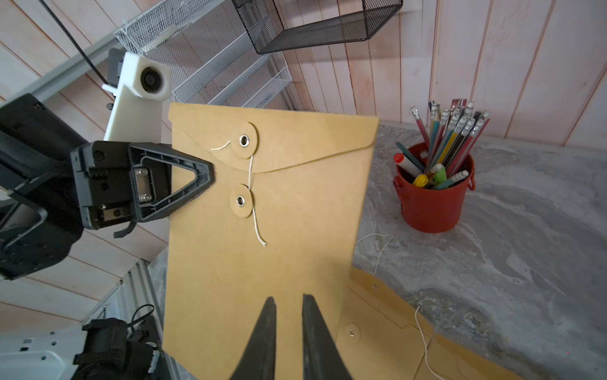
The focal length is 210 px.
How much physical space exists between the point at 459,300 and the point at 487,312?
30 mm

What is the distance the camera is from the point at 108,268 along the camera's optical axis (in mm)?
623

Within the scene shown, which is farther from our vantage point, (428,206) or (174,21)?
(174,21)

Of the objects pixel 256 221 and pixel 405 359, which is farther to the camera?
pixel 405 359

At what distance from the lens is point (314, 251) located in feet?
0.440

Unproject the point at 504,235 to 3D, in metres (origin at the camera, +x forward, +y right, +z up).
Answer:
(0.329, 0.332, -0.070)

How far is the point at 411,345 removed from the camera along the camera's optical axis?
0.964 feet

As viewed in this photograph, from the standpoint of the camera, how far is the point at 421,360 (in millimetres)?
281

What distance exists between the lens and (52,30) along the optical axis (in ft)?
1.404

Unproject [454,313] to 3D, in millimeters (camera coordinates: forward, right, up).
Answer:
(300, 232, -166)

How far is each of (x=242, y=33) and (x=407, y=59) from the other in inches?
18.07

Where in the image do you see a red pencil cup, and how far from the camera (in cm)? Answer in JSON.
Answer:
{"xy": [434, 193], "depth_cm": 30.2}

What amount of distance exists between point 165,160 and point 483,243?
17.69 inches

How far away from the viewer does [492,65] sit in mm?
390

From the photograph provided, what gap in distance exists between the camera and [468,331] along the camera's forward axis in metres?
0.284

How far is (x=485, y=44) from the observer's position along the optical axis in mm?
378

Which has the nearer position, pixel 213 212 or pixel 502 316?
pixel 213 212

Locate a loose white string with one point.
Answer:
[254, 224]
